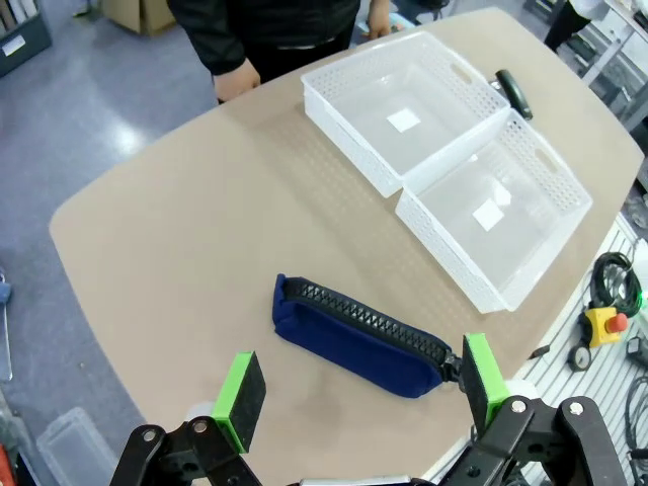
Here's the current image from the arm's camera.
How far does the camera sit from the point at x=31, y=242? 128.6 cm.
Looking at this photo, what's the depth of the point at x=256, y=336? 43.1 cm.
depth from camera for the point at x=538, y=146 53.2 cm.
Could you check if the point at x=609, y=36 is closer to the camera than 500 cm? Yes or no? Yes.
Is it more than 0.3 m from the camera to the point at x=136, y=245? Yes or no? Yes.
